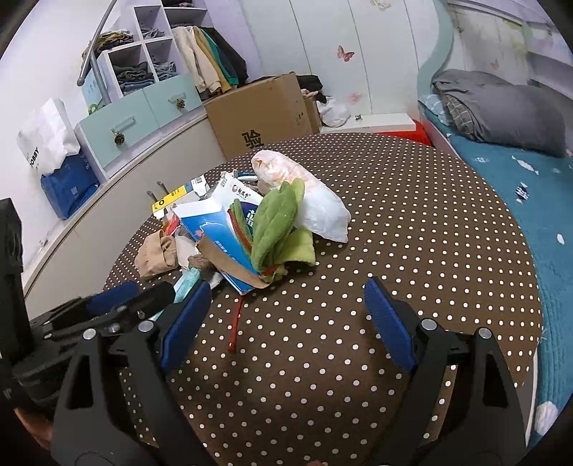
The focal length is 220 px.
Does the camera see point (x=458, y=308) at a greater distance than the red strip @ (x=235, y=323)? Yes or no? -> no
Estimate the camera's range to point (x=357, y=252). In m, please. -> The depth is 0.184 m.
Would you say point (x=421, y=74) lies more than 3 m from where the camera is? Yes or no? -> no
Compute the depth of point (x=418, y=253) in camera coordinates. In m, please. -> Depth: 0.161 m.
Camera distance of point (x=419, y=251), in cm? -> I'd say 16.2 cm.
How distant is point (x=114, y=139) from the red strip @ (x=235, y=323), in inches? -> ~37.4 in
